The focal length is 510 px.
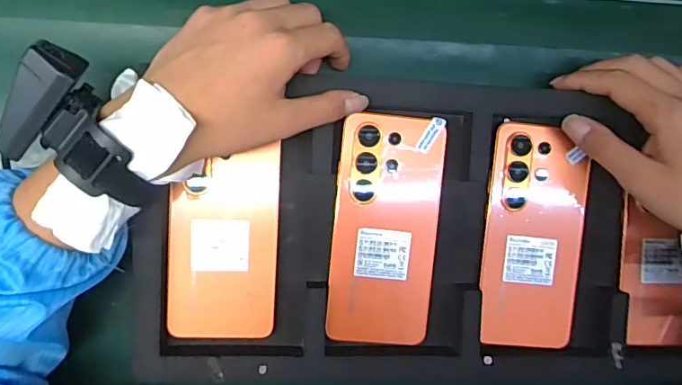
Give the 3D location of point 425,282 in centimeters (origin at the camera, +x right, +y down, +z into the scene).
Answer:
(6.4, 6.8, 38.3)

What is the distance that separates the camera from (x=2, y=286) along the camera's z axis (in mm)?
288

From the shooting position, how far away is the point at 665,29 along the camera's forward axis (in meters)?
0.427

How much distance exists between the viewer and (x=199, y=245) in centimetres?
36.7

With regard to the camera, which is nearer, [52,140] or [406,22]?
[52,140]

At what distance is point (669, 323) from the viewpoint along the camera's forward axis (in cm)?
40.5

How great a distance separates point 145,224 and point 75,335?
10.7 centimetres

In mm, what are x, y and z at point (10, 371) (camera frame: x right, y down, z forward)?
(-208, 112, 320)

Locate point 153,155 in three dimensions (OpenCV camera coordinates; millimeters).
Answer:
(-109, -22, 296)

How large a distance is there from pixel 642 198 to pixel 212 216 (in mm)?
302

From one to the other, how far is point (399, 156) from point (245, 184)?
0.376 feet

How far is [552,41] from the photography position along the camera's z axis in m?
0.407

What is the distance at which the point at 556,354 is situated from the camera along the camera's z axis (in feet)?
1.307

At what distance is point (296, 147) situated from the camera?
0.373 metres

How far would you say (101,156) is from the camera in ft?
0.946

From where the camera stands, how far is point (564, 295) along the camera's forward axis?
0.393 metres

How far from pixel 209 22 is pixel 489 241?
0.253 metres

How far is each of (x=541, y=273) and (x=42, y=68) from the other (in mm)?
364

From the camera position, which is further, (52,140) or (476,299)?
(476,299)

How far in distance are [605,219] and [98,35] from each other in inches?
16.02

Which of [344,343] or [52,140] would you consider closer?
[52,140]
